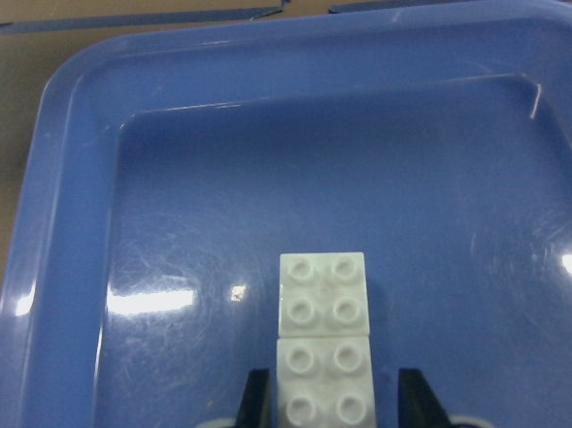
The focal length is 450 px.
Question: What is the current distance between the fingertips and the block at 323,301? (in centimetres) Write numbers in words.
Answer: Three centimetres.

